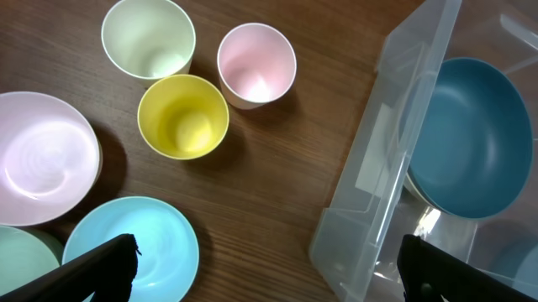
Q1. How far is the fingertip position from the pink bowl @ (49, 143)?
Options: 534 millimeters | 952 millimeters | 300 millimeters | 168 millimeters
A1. 300 millimeters

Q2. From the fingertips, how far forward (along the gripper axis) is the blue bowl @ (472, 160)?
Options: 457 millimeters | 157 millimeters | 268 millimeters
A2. 268 millimeters

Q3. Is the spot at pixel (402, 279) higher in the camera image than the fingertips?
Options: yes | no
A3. no

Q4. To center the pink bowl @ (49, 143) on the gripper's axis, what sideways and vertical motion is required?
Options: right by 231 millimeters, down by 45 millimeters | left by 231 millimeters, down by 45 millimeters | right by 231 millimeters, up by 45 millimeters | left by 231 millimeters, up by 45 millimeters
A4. left by 231 millimeters, down by 45 millimeters

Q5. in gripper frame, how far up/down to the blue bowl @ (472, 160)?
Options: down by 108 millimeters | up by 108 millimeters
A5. down by 108 millimeters

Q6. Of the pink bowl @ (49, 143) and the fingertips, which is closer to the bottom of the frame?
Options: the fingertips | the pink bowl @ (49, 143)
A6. the fingertips

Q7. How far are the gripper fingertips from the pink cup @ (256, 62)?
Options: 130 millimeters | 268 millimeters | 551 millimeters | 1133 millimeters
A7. 268 millimeters

